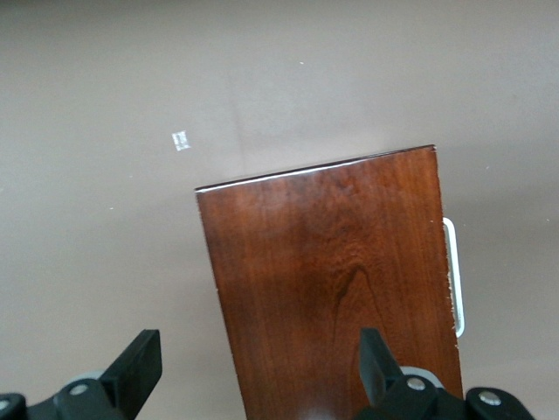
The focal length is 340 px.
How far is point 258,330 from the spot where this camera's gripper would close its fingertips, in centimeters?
22.9

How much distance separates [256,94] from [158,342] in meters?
0.464

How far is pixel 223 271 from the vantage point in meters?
0.371

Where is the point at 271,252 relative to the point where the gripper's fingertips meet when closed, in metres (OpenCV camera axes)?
(-0.002, -0.020, 0.204)

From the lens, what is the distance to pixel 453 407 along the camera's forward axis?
0.101 meters

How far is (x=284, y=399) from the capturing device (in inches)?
15.56

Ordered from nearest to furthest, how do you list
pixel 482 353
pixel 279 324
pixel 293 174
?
pixel 293 174 → pixel 279 324 → pixel 482 353

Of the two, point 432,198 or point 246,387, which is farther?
point 246,387

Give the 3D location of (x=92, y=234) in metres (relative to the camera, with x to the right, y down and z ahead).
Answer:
(-0.327, 0.035, 0.578)

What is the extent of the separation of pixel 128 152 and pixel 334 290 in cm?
40.8

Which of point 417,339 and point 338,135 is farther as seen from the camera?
point 338,135

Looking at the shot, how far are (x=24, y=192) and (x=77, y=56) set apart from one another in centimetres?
24.3

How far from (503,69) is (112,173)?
662 mm

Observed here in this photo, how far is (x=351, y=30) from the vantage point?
532mm

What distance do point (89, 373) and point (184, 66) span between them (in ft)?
1.859

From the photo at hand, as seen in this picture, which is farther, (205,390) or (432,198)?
(205,390)

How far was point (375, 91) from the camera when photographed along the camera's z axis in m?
0.545

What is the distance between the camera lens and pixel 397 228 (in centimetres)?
36.3

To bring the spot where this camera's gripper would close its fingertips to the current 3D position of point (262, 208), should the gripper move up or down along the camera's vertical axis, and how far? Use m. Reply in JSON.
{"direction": "up", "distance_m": 0.068}

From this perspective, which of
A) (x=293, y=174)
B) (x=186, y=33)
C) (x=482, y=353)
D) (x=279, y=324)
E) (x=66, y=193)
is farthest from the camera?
(x=482, y=353)

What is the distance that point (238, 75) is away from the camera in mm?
541

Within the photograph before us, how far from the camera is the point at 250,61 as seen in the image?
0.538m

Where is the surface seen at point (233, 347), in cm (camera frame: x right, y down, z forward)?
(-5.5, 15.3, 38.5)

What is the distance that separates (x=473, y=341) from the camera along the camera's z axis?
23.88 inches

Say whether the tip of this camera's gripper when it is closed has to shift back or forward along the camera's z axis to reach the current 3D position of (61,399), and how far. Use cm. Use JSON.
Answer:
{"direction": "back", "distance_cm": 6.3}

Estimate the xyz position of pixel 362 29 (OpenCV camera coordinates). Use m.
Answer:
(0.126, -0.291, 0.532)

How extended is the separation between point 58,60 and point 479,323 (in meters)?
0.839
